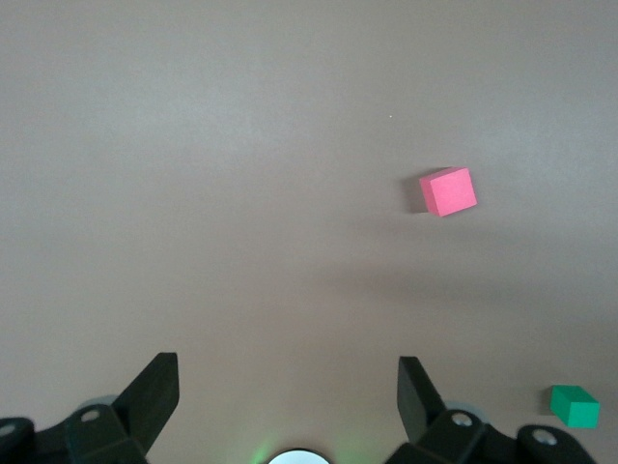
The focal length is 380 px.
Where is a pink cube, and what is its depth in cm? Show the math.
Pixel: (447, 188)
Endpoints: (425, 198), (471, 184)
Size in pixels = sqrt((471 - 425)^2 + (198 - 184)^2) = 48 px
True size ≈ 7.1 cm
Depth = focal length * true size / size in pixels = 380 * 7.1 / 48 = 56.2 cm
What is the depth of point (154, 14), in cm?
58.0
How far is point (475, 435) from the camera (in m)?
0.098
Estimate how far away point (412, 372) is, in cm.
13.6
